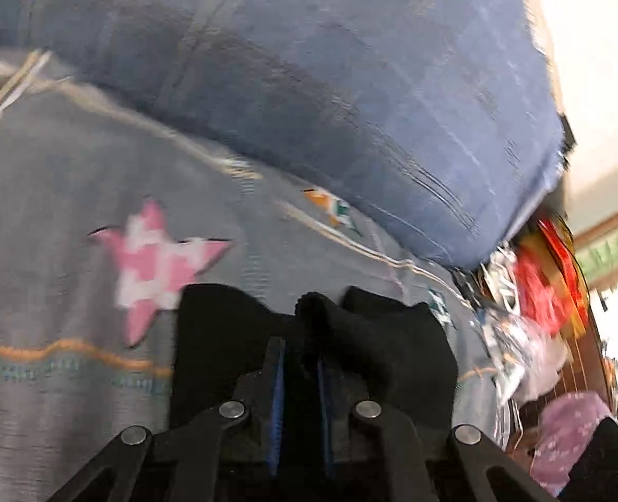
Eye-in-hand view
**Question:** Out of the point at (408, 204) and the point at (273, 154), which is closer in?
**Answer:** The point at (273, 154).

**Question:** Depth reading at the point at (208, 147)?
**Answer:** 272 millimeters.

**Question:** Tell me how far into the scene the point at (170, 271) sits, measured from the camera.
**Answer:** 172 millimeters.

**Question:** From where this photo was taken, how far away is the point at (348, 188)?
**Answer:** 406 millimeters.

**Question:** I'd like the distance from the camera to the point at (296, 211).
**Answer:** 323 millimeters.

**Question:** Checking: how far is the point at (82, 248) from my camera right now?
**Answer:** 136 millimeters.

